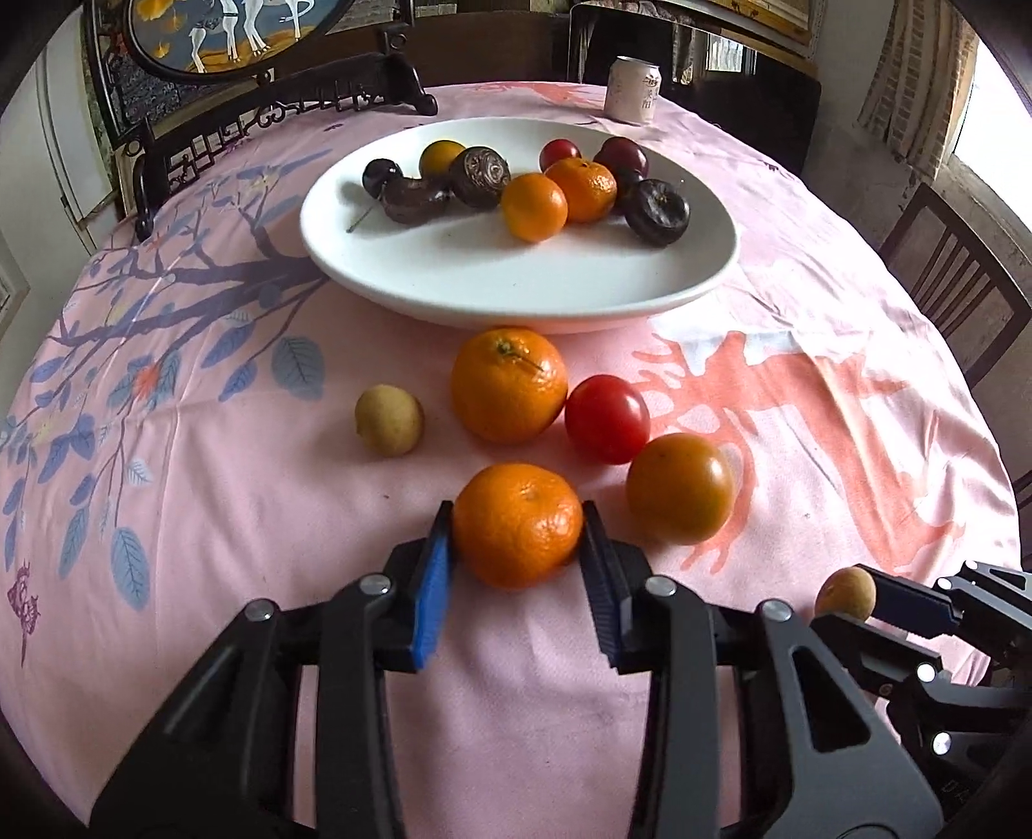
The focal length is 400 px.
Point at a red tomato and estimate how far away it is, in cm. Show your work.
Location: (607, 412)
Opposite edges: (579, 450), (636, 389)
Apparent span = √((636 − 579)² + (450 − 389)²) = 83 px
Real span ≈ 2.8 cm
Distance = focal length × real span / apparent span = 400 × 2.8 / 83 = 13.5 cm
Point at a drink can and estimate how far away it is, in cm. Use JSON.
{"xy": [632, 91], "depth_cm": 35.0}
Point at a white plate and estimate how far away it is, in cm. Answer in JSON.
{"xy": [460, 269], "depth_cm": 19.0}
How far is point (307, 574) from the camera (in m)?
0.114
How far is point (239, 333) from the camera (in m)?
0.171
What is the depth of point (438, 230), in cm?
20.9
